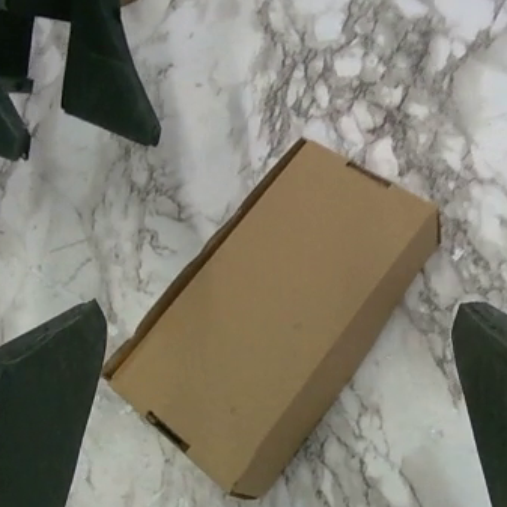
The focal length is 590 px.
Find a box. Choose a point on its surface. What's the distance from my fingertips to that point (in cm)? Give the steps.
Where the fingertips would meet: at (278, 313), depth ≈ 14.9 cm
Box: at (267, 324), depth ≈ 31.1 cm
Forward = object depth − fingertip depth = 31.1 − 14.9 = 16.2 cm
Right of the fingertips ≈ -1.3 cm
Down from the fingertips ≈ 2.6 cm
Total distance = √(forward² + right² + down²) = √(16.2² + (-1.3)² + 2.6²) = 16.5 cm
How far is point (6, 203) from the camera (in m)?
0.452
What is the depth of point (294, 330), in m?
0.306
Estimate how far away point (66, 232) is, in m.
0.428
